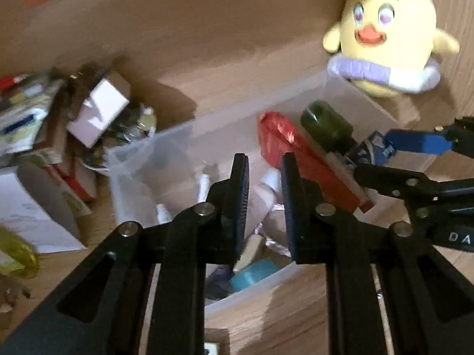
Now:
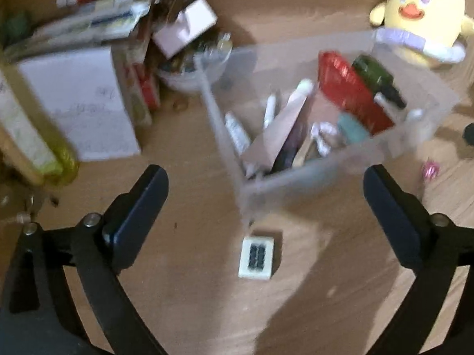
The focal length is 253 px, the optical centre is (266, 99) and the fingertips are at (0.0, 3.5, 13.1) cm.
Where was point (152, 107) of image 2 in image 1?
[87, 199]
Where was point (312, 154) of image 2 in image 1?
[259, 252]
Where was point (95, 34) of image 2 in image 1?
[6, 146]
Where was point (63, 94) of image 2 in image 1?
out of view
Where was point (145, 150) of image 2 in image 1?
[89, 243]
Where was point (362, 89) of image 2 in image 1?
[314, 153]
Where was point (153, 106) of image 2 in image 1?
[87, 198]
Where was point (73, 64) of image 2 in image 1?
out of view
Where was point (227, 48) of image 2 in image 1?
[150, 125]
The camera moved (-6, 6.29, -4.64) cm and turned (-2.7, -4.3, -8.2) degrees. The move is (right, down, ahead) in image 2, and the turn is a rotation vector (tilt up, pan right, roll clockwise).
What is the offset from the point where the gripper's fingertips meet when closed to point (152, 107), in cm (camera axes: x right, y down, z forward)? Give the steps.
Same point in image 1: (87, 199)
Lens distortion: too large to triangulate
Depth: about 28.2 cm
Right of the camera: about -13.7 cm
Down from the camera: about 1.0 cm
Offset = (right, down, depth) - fingertips = (-13.7, 1.0, 28.2) - (0.0, 3.5, 13.1) = (-13.7, -2.5, 15.1) cm
Between the fingers? no
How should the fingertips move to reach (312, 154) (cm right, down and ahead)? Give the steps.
Same point in image 1: (259, 252)
Lens distortion: too large to triangulate
Depth: about 23.8 cm
Right of the camera: about 4.5 cm
Down from the camera: about 5.3 cm
Offset = (right, down, depth) - fingertips = (4.5, 5.3, 23.8) - (0.0, 3.5, 13.1) = (4.5, 1.8, 10.7) cm
Between the fingers? no
